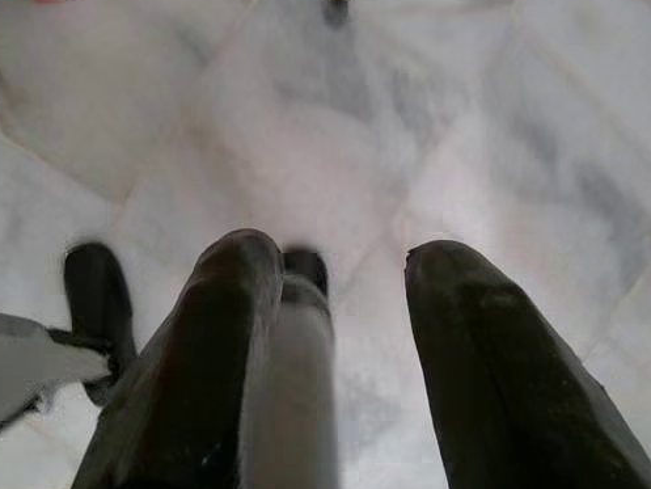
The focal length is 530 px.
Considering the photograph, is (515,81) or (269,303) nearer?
(269,303)

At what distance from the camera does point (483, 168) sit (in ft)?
2.064

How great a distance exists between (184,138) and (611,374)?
58.4 centimetres

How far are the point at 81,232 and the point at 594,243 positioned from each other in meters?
0.609

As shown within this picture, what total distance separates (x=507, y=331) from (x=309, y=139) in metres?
0.575

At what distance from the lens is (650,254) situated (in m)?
0.641

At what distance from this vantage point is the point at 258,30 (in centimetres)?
61.3

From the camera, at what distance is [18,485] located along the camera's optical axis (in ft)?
2.138

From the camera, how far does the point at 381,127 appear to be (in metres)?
0.624

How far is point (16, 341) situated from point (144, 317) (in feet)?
0.821

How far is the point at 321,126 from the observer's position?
2.044ft

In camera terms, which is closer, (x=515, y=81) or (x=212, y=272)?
(x=212, y=272)

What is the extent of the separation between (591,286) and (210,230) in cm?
46.0

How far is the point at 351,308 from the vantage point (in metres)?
0.641

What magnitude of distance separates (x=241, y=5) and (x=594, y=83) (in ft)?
1.388

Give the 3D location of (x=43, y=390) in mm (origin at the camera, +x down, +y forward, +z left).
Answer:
(117, 429, 227)

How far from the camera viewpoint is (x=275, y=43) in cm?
61.4

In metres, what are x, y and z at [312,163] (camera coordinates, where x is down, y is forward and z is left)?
(-0.096, 0.626, 0.016)

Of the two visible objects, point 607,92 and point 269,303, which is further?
point 607,92

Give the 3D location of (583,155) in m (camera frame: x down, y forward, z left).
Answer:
(-0.106, 0.630, -0.304)

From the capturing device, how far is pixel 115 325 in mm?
610
